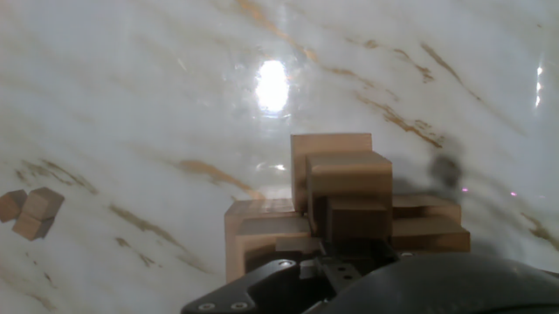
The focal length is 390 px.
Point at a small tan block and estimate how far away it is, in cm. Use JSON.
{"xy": [12, 200], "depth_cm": 33.7}
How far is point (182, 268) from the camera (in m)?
0.360
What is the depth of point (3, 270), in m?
0.360
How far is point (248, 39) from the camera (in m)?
0.345
